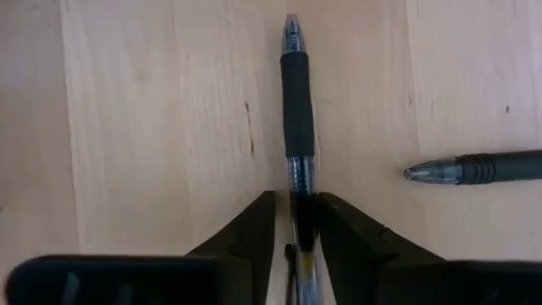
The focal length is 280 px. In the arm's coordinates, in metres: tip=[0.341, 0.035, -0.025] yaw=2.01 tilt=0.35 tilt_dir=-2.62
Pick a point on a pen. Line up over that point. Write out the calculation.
Pen: pixel (483, 169)
Spot straight below the gripper: (298, 203)
Error right in the image ≈ 0.060 m
Error up in the image ≈ 0.015 m
Image right, in the arm's axes = (cos(yaw), sin(yaw)) = (cos(2.01), sin(2.01)) = (-0.425, 0.905)
Image up, in the arm's axes = (-sin(yaw), cos(yaw)) = (-0.905, -0.425)
Move = error right · image right + error up · image up = 0.060 · (-0.425, 0.905) + 0.015 · (-0.905, -0.425) = (-0.039, 0.048) m
New position = tip + move = (0.341, 0.035) + (-0.039, 0.048) = (0.302, 0.083) m
Distance to move = √((-0.039)² + 0.048²) = 0.062 m
Lined up to begin with (within 0.02 m)? 0.062 ≥ 0.02, so no
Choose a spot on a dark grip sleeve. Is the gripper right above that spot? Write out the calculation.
Dark grip sleeve: pixel (296, 110)
Spot straight below the gripper: (298, 203)
Error right in the image ≈ -0.002 m
Error up in the image ≈ 0.033 m
Image right, in the arm's axes = (cos(yaw), sin(yaw)) = (cos(2.01), sin(2.01)) = (-0.425, 0.905)
Image up, in the arm's axes = (-sin(yaw), cos(yaw)) = (-0.905, -0.425)
Move = error right · image right + error up · image up = -0.002 · (-0.425, 0.905) + 0.033 · (-0.905, -0.425) = (-0.029, -0.016) m
New position = tip + move = (0.341, 0.035) + (-0.029, -0.016) = (0.312, 0.019) m
Distance to move = √((-0.029)² + (-0.016)²) = 0.033 m
Lined up (within 0.02 m)? 0.033 ≥ 0.02, so no
